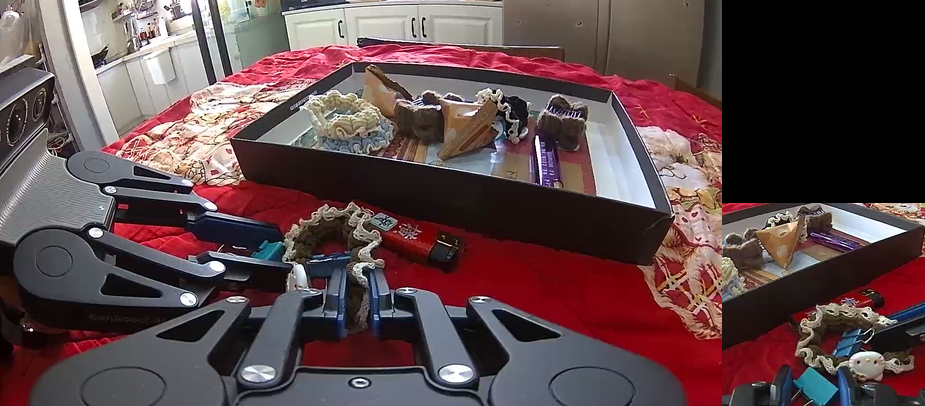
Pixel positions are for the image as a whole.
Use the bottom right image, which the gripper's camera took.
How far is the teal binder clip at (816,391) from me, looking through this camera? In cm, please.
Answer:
15.0cm, roughly.
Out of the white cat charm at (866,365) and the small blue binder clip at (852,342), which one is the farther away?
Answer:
I think the small blue binder clip.
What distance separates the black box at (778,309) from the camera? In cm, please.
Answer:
Its depth is about 20.4cm.
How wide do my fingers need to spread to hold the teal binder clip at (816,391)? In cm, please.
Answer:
The teal binder clip at (816,391): about 1.7cm.
